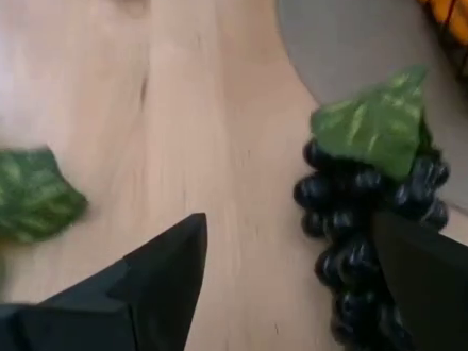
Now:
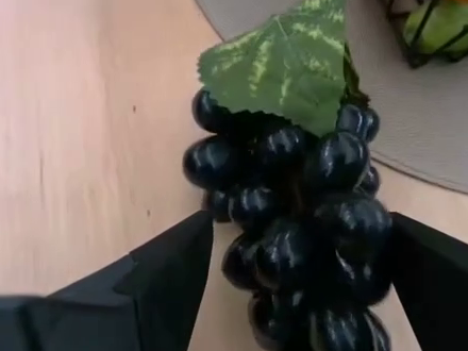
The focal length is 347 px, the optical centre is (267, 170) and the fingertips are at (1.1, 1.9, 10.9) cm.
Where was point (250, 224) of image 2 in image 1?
[338, 238]
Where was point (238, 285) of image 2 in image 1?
[325, 284]
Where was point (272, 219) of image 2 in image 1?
[353, 235]
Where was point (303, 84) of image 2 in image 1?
[387, 140]
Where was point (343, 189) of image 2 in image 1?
[412, 220]
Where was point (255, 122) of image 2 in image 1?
[349, 165]
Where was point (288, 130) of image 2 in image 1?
[372, 172]
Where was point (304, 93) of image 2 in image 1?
[387, 146]
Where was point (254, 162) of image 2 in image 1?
[344, 193]
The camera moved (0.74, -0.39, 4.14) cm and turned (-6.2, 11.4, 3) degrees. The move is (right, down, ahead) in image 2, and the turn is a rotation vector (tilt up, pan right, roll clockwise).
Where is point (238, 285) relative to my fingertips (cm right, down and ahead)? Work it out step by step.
Match in image 1: (325, 284)
Lens distortion: small
Without the rotation = (325, 284) rotated by (6.2, -11.4, -3) degrees = (259, 241)
Disparity in y = 241 - 285 = -44 px
Pixels from centre = 241 - 170 = 71 px
Depth = (focal length × move down - pixels from centre × move ahead) / disparity = (347 × (-0.39) - 71 × 4.14) / (-44) = (-135.33 - 293.94) / (-44) = -429.27 / (-44) = 9.8 cm
Right of the camera = (x - centre x) × depth / focal length = (238 - 267) × 9.8 / 347 = -0.8 cm
Down from the camera = (y - centre y) × depth / focal length = (285 - 170) × 9.8 / 347 = 3.2 cm
From the fingertips = (right, down, depth) - fingertips = (-0.8, 3.2, 9.8) - (1.1, 1.9, 10.9) = (-1.9, 1.3, -1.1) cm
Would closing now pinch that exact spot? yes
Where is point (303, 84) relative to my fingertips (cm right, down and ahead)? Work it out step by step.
Match in image 1: (387, 140)
Lens distortion: small
Without the rotation = (387, 140) rotated by (6.2, -11.4, -3) degrees = (312, 100)
Disparity in y = 100 - 84 = 16 px
Pixels from centre = 100 - 170 = -70 px
Depth = (focal length × move down - pixels from centre × move ahead) / disparity = (347 × (-0.39) - (-70) × 4.14) / 16 = (-135.33 - (-289.8)) / 16 = 154.47 / 16 = 9.7 cm
Right of the camera = (x - centre x) × depth / focal length = (303 - 267) × 9.7 / 347 = 1.0 cm
Down from the camera = (y - centre y) × depth / focal length = (84 - 170) × 9.7 / 347 = -2.4 cm
From the fingertips = (right, down, depth) - fingertips = (1.0, -2.4, 9.7) - (1.1, 1.9, 10.9) = (-0.1, -4.3, -1.2) cm
Would closing now pinch that exact spot? no
